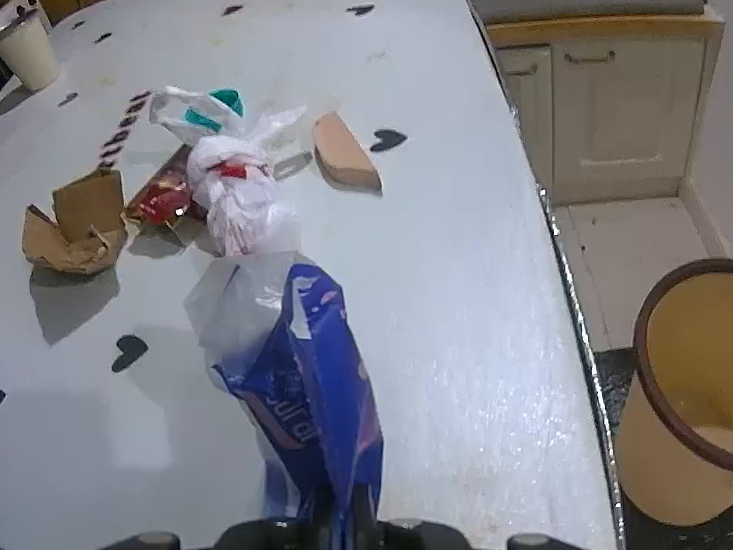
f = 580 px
Q: Suppose two grippers wait at opposite side edges of the image. Which one, left or right, has the longer reach to the yellow trash bin seen at (729, 389)? Format: JSON
A: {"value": "left"}
Q: Taking x to grow rightward, would the offset dx = x_centre - x_object for the red wrapper seen at (163, 199) be negative or positive? Format: JSON
A: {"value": "positive"}
Q: Which side edge of the image is the paper cup seen at (23, 44) not nearer to than the red wrapper seen at (163, 199), left or right? Format: JSON
A: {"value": "right"}
